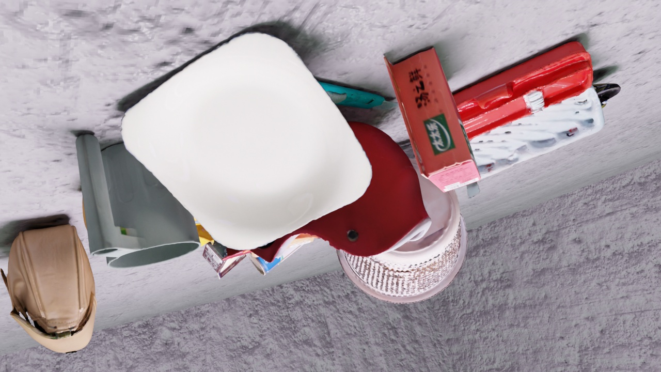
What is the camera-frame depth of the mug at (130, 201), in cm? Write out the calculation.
Opposite edges: (122, 142), (122, 267)
Actual span parallel to the image plane ≈ 11.4 cm
Span in pixels = 267 − 142 = 125 px
Focal length ≈ 470 px
Distance = focal length × actual span ÷ span in pixels = 470 × 11.4 ÷ 125 = 42.9 cm
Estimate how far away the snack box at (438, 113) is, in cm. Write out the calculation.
Opposite edges: (422, 50), (471, 197)
Actual span parallel to the image plane ≈ 14.7 cm
Span in pixels = √((471 − 422)² + (197 − 50)²) = 155 px
Distance = focal length × actual span ÷ span in pixels = 470 × 14.7 ÷ 155 = 44.6 cm
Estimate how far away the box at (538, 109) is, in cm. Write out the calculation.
Opposite edges: (465, 131), (593, 77)
Actual span parallel to the image plane ≈ 17.0 cm
Span in pixels = √((593 − 465)² + (131 − 77)²) = 139 px
Distance = focal length × actual span ÷ span in pixels = 470 × 17.0 ÷ 139 = 57.5 cm
